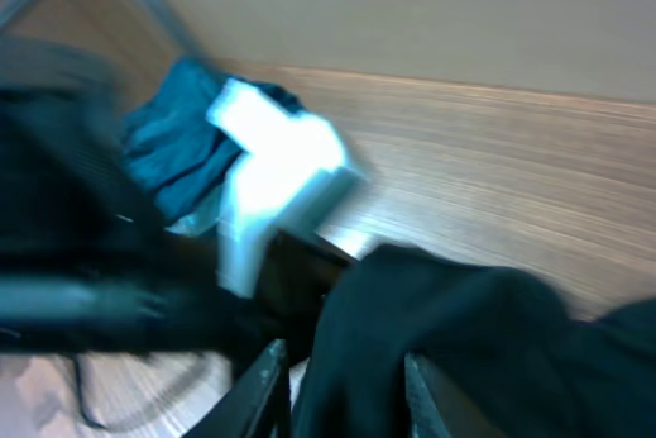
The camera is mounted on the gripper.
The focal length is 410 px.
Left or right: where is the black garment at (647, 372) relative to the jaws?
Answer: right
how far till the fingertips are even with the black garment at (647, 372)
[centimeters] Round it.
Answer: 14 cm
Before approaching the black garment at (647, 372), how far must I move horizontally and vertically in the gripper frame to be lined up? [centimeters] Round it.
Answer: right by 21 cm, down by 15 cm
